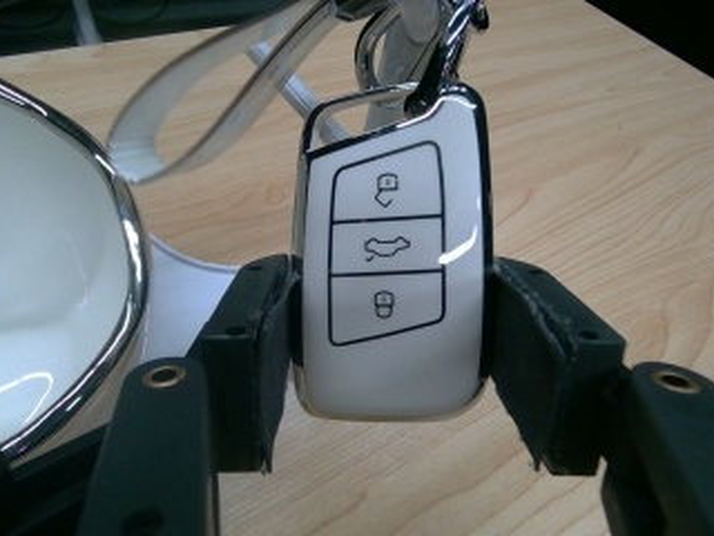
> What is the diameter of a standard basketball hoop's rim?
18 inches (about 46 cm)
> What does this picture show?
It shows a white car key fob held between the dark jaws of a gripper above a wood-grain surface.
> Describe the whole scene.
A dark two-jawed gripper is holding a white car key fob with silver edges and three button symbols. A metal clip and a pale strap are attached to the top of the fob. Behind it is a light wood-grain surface, and a glossy white object with a shiny silver rim is partly visible on the left.
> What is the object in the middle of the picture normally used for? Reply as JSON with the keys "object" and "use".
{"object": "car key fob", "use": "locking and unlocking a car and opening its boot remotely"}
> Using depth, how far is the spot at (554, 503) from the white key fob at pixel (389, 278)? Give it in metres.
0.145
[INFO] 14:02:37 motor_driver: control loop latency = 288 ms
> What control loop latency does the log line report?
The log line reports a control loop latency of 288 ms.
